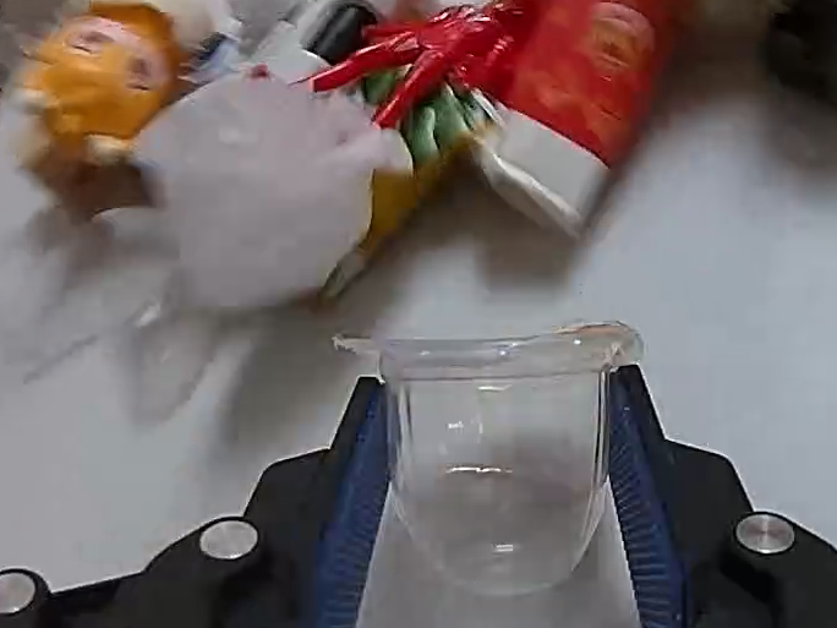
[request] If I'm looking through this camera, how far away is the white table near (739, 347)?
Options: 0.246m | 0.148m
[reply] 0.148m
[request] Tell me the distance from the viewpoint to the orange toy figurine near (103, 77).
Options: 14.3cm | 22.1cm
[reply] 22.1cm
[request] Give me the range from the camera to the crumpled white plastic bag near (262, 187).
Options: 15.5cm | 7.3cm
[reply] 15.5cm
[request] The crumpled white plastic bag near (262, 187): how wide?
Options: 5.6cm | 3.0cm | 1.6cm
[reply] 5.6cm
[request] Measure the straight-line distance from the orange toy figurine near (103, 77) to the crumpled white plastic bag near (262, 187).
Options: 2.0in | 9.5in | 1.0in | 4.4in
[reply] 4.4in
